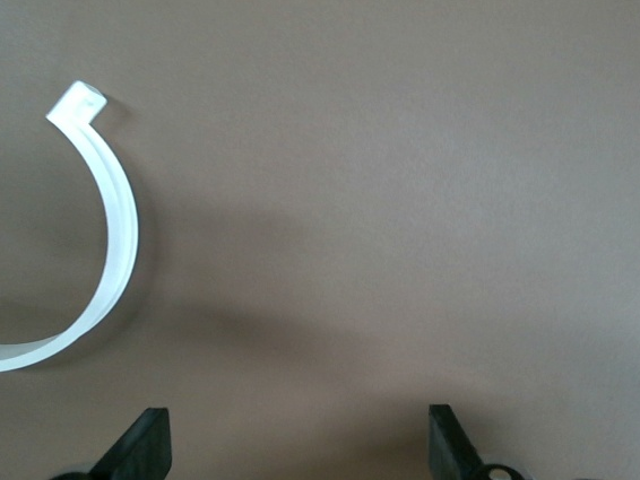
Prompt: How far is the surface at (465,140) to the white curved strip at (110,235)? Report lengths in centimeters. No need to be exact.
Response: approx. 21 centimetres

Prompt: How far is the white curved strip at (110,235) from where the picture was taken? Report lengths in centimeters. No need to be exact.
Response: approx. 24 centimetres

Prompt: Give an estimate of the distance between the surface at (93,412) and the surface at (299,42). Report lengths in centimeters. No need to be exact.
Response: approx. 26 centimetres

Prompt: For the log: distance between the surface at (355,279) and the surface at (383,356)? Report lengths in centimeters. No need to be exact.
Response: approx. 5 centimetres

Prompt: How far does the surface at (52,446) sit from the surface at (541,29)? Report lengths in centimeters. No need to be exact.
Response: approx. 39 centimetres

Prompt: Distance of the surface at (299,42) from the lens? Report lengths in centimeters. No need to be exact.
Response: approx. 25 centimetres

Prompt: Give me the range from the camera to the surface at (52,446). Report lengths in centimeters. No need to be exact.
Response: approx. 27 centimetres

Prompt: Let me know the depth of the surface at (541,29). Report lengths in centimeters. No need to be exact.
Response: approx. 26 centimetres

